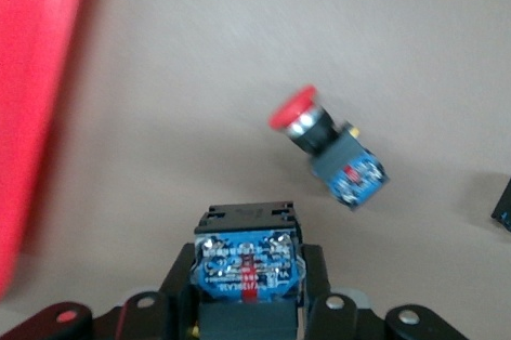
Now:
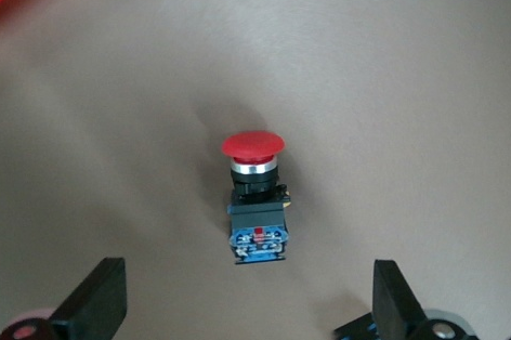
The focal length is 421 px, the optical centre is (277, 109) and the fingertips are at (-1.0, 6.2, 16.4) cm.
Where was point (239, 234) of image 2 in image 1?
[335, 183]
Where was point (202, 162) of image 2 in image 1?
[271, 153]
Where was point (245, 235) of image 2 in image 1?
[340, 181]
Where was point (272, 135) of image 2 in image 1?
[300, 88]
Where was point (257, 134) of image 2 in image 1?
[291, 98]
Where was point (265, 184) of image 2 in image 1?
[325, 130]
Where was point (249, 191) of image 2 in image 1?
[316, 144]
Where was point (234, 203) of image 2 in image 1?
[313, 163]
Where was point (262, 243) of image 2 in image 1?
[359, 178]
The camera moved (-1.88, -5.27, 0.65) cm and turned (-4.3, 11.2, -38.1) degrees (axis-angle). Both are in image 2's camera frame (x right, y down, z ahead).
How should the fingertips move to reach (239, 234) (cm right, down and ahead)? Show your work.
Same point in image 1: (335, 183)
Lens distortion: small
Without the rotation = (335, 183) rotated by (4.3, -11.2, 38.1) degrees = (211, 147)
Disparity in y = 147 - 234 = -87 px
Pixels from centre = 147 - 109 = 38 px
Depth = (focal length * move down - pixels from centre * move ahead) / disparity = (421 * (-5.27) - 38 * 0.65) / (-87) = (-2218.67 - 24.7) / (-87) = -2243.37 / (-87) = 25.8 cm
Right of the camera = (x - centre x) * depth / focal length = (239 - 277) * 25.8 / 421 = -2.3 cm
Down from the camera = (y - centre y) * depth / focal length = (234 - 109) * 25.8 / 421 = 7.7 cm
Offset = (right, down, depth) - fingertips = (-2.3, 7.7, 25.8) - (-1.0, 6.2, 16.4) = (-1.3, 1.5, 9.4) cm
Would closing now pinch that exact spot? no
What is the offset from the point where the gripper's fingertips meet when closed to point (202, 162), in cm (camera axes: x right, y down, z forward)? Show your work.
Same point in image 1: (271, 153)
Lens distortion: small
Without the rotation = (271, 153) rotated by (4.3, -11.2, 38.1) degrees = (177, 84)
Disparity in y = 84 - 162 = -78 px
Pixels from centre = 84 - 109 = -25 px
Depth = (focal length * move down - pixels from centre * move ahead) / disparity = (421 * (-5.27) - (-25) * 0.65) / (-78) = (-2218.67 - (-16.25)) / (-78) = -2202.42 / (-78) = 28.2 cm
Right of the camera = (x - centre x) * depth / focal length = (202 - 277) * 28.2 / 421 = -5.0 cm
Down from the camera = (y - centre y) * depth / focal length = (162 - 109) * 28.2 / 421 = 3.6 cm
Offset = (right, down, depth) - fingertips = (-5.0, 3.6, 28.2) - (-1.0, 6.2, 16.4) = (-4.0, -2.6, 11.8) cm
Would closing now pinch that exact spot? no
